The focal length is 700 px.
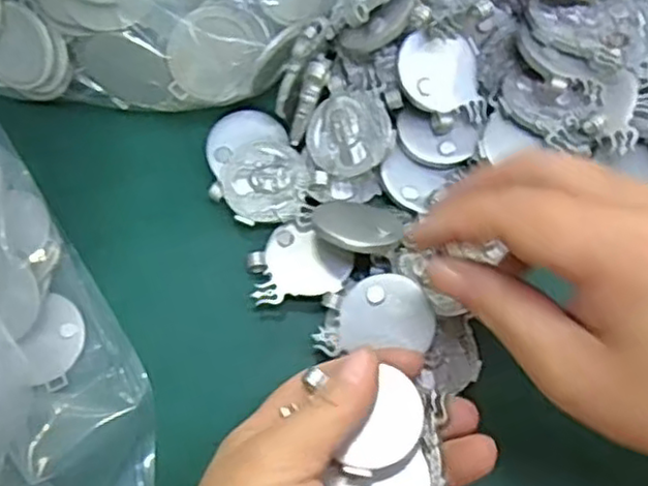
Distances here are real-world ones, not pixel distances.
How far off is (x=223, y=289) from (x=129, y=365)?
0.05 m

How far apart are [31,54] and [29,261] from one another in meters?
0.10

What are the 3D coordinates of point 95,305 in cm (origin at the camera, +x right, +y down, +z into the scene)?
(-10.3, 2.8, 31.0)

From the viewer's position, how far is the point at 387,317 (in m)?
0.29

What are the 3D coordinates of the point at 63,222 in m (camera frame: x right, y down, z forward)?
(-0.122, -0.009, 0.321)

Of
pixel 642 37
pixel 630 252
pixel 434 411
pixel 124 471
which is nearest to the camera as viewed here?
pixel 630 252

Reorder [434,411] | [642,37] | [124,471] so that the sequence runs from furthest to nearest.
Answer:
1. [642,37]
2. [124,471]
3. [434,411]

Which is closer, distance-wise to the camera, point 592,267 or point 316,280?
point 592,267

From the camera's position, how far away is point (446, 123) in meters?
0.32

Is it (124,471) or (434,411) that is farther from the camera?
(124,471)

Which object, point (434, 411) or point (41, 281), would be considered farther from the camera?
point (41, 281)

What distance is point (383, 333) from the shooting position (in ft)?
0.95

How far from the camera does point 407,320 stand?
11.34 inches

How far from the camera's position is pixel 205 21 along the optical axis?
0.29 meters

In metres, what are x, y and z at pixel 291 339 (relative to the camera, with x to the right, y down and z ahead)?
(-0.014, 0.043, 0.309)

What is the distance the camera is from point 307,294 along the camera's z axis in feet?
0.99

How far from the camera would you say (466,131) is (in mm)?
323

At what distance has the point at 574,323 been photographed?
8.46 inches

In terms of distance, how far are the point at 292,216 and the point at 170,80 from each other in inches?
3.21

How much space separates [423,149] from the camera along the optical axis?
1.058 ft

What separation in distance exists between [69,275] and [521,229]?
0.20 m

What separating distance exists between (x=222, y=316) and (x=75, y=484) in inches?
3.58

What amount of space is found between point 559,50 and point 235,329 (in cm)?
18.8
